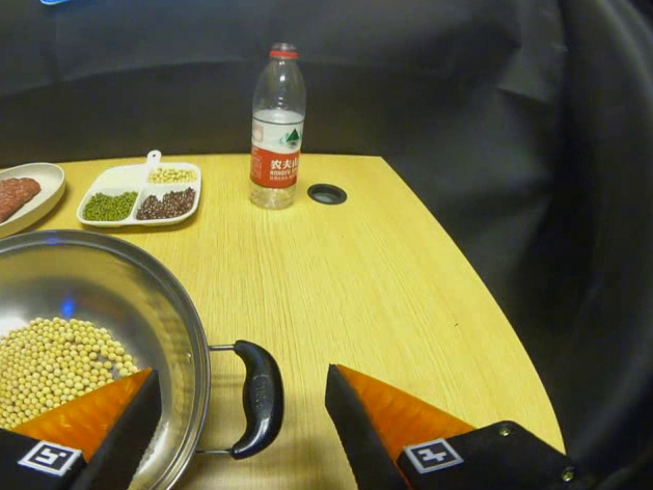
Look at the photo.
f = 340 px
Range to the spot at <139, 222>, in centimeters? 33.0 cm.
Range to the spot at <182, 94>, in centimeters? 44.1 cm.
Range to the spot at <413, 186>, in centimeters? 64.0 cm.
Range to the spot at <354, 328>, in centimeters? 27.6 cm.
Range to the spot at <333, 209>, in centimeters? 43.1 cm.
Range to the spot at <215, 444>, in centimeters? 17.4 cm.
